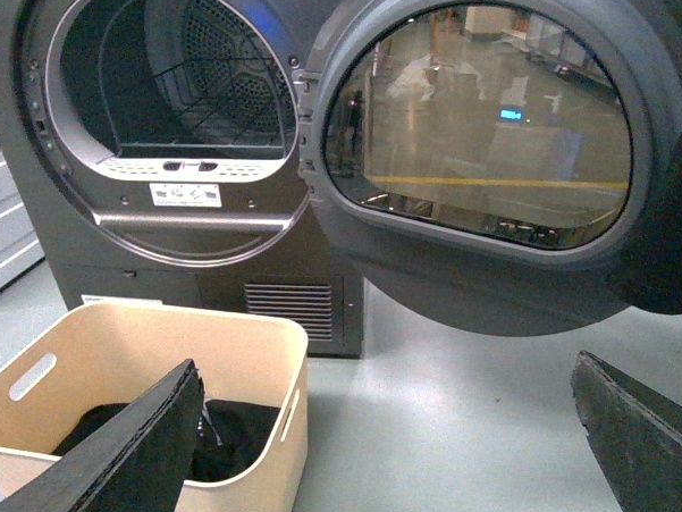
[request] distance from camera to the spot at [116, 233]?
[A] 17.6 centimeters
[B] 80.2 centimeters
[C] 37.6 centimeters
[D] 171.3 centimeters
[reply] B
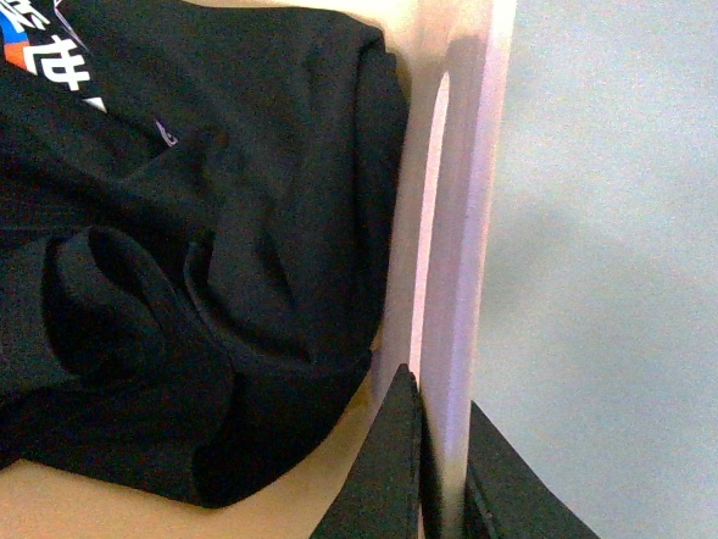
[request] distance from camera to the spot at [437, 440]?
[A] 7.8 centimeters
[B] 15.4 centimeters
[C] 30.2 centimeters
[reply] A
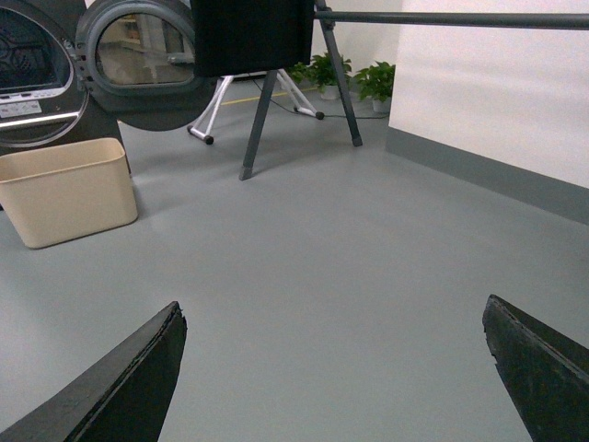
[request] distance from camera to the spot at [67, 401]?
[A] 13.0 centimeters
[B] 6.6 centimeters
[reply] B
